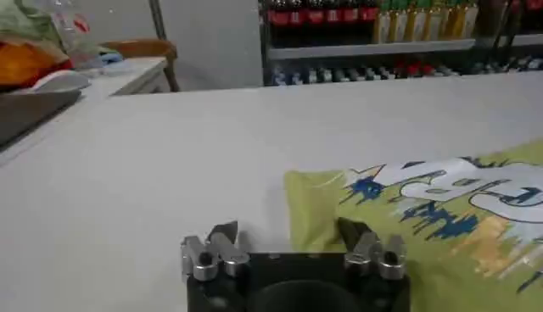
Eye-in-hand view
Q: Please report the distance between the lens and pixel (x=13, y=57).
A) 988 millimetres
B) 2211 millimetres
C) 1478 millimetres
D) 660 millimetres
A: D)
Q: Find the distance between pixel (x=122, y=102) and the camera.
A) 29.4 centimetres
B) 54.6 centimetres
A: B)
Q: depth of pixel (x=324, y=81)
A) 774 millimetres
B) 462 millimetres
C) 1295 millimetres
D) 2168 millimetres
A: C)
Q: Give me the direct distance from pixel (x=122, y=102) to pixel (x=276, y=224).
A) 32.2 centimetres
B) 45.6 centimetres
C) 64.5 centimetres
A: B)
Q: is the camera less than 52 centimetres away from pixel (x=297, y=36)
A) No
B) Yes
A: A)
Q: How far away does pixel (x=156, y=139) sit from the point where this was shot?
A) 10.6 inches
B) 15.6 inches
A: B)
